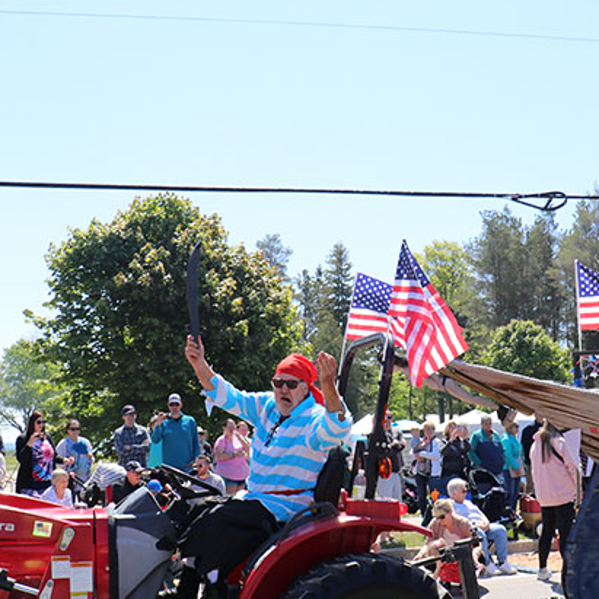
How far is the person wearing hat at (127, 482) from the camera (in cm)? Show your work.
Endpoints: (140, 464), (114, 504)
Real size ≈ 38.4 cm
Size in the image = √((140 − 114)² + (504 − 464)²) = 48 px
Focal length ≈ 910 px
Depth = focal length × real size / size in the image = 910 × 38.4 / 48 = 728.0 cm
